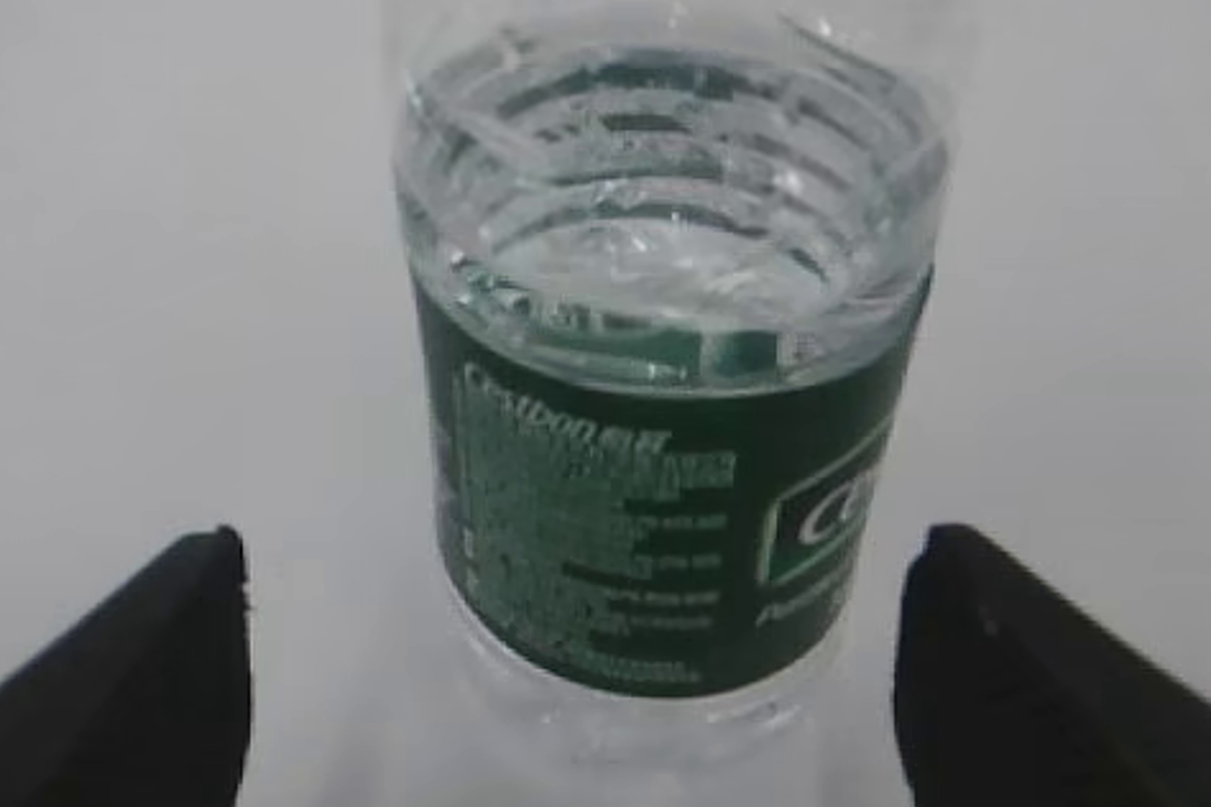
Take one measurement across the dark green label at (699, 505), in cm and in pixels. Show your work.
Real size ≈ 5.1 cm
Opposite edges: (439, 486), (864, 517)
Size in the image = √((864 - 439)² + (517 - 486)²) = 426 px
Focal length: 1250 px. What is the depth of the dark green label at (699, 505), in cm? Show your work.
Depth = focal length × real size / size in the image = 1250 × 5.1 / 426 = 15.0 cm
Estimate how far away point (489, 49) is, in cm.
32.2
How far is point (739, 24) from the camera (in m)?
0.330
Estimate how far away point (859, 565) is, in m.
0.206
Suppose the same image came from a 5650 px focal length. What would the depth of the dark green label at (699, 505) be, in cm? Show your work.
Depth = focal length × real size / size in the image = 5650 × 5.1 / 426 = 67.6 cm
